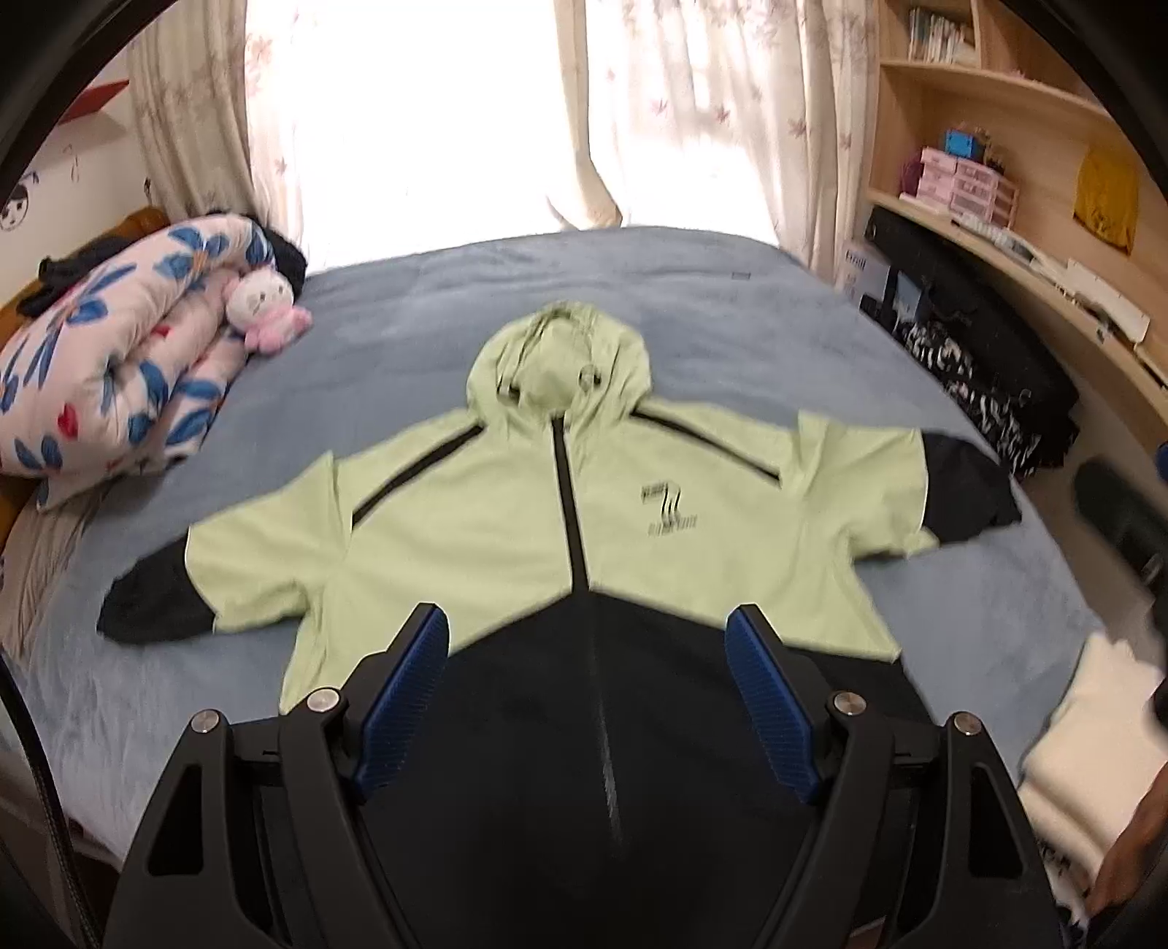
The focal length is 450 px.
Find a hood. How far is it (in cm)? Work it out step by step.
Pixel: (566, 360)
Endpoints: (472, 368), (649, 365)
Size in the image = √((649 - 472)² + (368 - 365)²) = 177 px
True size ≈ 24.9 cm
Depth = focal length × true size / size in the image = 450 × 24.9 / 177 = 63.3 cm
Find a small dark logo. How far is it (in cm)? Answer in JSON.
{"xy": [671, 522], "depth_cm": 44.3}
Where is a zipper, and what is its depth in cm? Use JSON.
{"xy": [557, 423], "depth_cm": 55.4}
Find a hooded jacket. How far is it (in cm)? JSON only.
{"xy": [585, 525], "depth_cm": 44.7}
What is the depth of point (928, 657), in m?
0.311
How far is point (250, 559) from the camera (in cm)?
41.8
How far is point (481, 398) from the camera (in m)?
0.566
